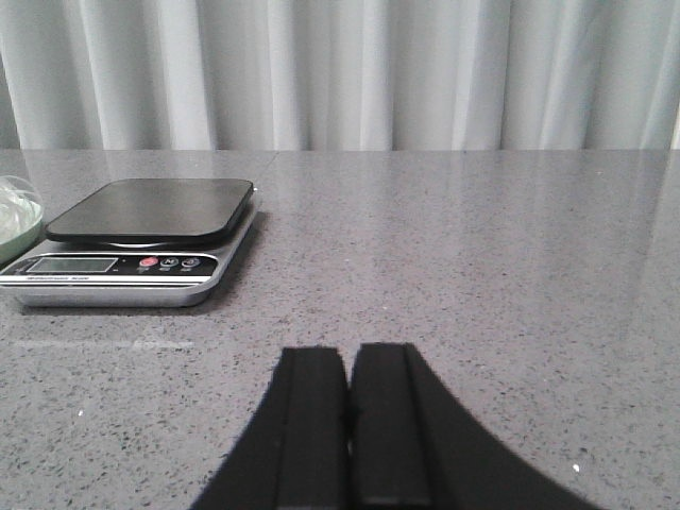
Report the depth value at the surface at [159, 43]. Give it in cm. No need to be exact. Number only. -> 76
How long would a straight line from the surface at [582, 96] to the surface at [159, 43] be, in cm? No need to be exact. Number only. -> 60
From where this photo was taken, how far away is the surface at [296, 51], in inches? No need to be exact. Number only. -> 29
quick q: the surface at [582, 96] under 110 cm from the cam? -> yes
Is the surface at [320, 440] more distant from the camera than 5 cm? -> yes
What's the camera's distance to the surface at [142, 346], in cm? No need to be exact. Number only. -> 31
